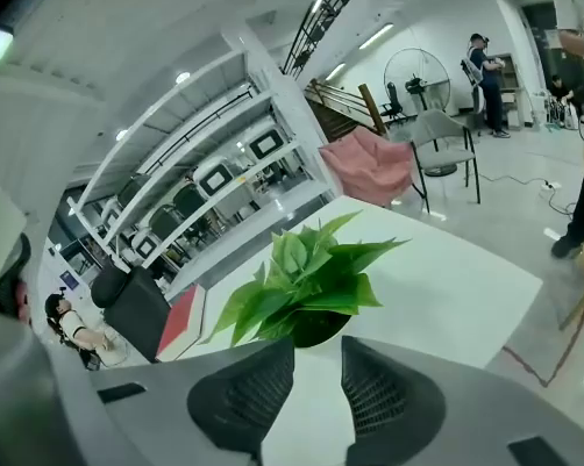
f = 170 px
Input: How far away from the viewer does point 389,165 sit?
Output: 1.5 metres
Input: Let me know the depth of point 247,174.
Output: 1.3 metres
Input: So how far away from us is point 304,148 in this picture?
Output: 1.7 metres
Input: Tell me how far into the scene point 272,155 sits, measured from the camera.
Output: 1.3 metres
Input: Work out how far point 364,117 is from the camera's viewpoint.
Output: 4.0 metres
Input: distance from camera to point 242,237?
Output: 1.6 metres
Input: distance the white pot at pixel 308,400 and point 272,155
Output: 1.4 metres
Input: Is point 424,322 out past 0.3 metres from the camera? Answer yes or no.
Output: no
